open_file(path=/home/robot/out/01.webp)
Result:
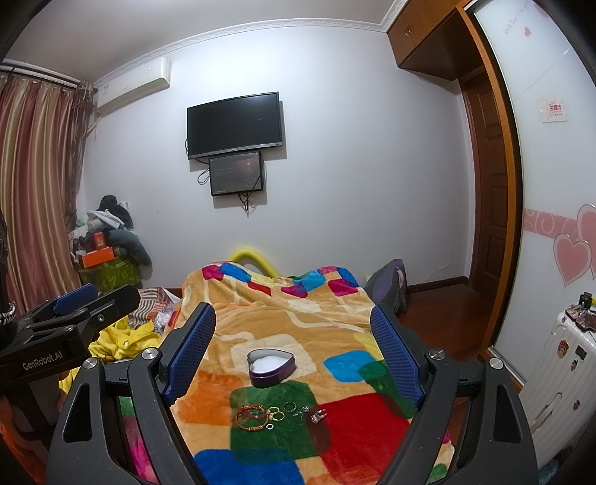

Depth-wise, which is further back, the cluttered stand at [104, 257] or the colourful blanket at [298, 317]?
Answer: the cluttered stand
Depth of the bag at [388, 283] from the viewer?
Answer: 153 cm
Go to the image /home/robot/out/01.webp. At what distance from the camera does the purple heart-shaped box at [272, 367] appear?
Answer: 42 cm
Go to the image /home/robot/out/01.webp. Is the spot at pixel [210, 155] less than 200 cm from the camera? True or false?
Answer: true
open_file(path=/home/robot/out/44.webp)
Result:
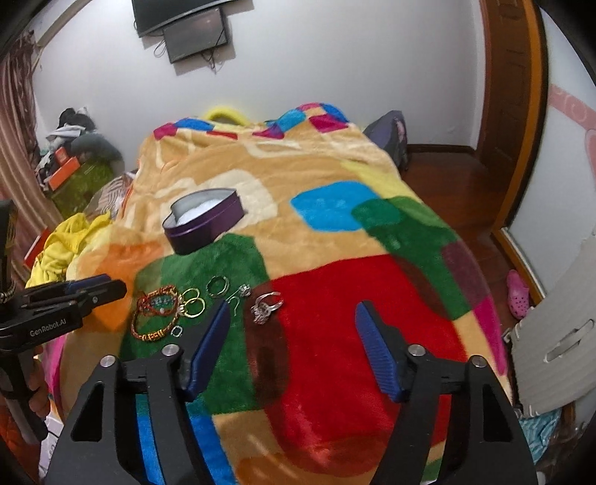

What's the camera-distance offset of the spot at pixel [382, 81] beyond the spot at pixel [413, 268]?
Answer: 99 cm
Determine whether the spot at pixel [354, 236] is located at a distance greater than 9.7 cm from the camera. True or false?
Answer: true
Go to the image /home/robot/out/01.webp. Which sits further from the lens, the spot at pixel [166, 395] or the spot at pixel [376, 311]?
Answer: the spot at pixel [376, 311]
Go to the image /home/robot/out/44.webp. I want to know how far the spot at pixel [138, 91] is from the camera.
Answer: 106 cm
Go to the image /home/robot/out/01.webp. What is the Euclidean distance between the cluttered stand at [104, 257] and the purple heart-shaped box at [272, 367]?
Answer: 163 cm
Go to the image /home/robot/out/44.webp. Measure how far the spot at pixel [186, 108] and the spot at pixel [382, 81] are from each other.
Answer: 134 cm
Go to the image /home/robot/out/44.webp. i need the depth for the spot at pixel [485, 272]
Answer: 77 cm
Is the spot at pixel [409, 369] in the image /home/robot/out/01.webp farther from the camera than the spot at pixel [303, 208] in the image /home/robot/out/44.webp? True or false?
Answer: false
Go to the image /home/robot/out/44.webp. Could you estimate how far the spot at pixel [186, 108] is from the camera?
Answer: 124 cm
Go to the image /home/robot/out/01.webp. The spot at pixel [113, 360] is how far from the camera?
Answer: 54 cm
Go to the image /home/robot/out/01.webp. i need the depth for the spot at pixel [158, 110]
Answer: 149 cm
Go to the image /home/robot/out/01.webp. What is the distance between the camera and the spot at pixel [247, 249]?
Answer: 174 cm
